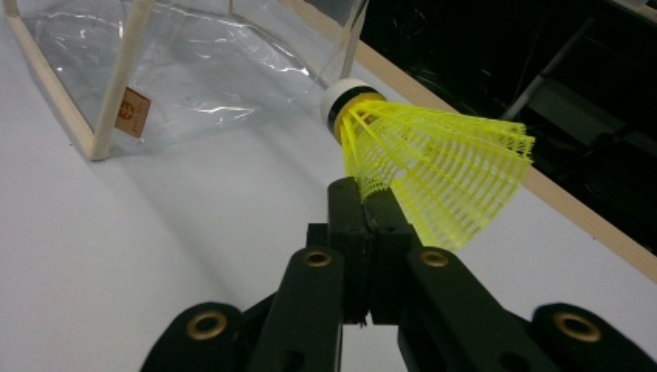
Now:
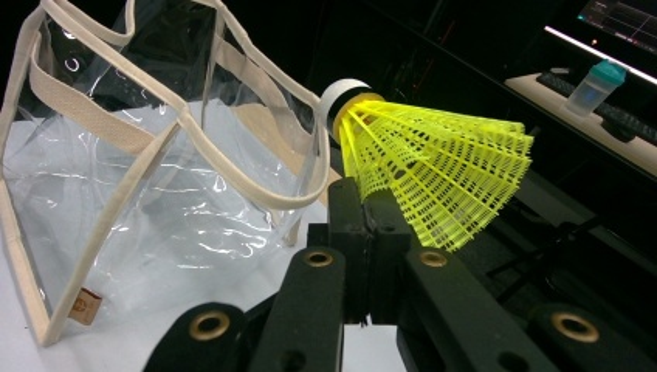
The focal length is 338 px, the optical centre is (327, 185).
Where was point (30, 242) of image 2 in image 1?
[58, 71]
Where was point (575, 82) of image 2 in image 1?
out of view
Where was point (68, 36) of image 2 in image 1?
out of view
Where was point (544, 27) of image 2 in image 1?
out of view
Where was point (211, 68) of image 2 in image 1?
out of view
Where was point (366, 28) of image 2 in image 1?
out of view
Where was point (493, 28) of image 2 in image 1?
out of view
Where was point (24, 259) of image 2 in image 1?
[54, 81]
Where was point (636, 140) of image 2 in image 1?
out of view
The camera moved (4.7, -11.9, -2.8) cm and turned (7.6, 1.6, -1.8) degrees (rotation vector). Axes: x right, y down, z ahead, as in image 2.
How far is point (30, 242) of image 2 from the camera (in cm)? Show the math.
In image 1: (58, 71)
Lens distortion: small
With the camera's turn undone = (58, 71) rotated by (-7.6, -1.6, 1.8) degrees = (56, 109)
Shift in y = 109 − 242 = -133 px
Pixels from centre = 109 − 185 = -76 px
Depth = (focal length × move down − pixels from centre × move ahead) / shift = (338 × (-11.9) − (-76) × (-2.8)) / (-133) = (-4022.2 − 212.8) / (-133) = -4235 / (-133) = 31.8 cm
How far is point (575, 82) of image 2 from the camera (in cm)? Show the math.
In image 1: out of view, so can't triangulate
Estimated depth ≈ 122.2 cm
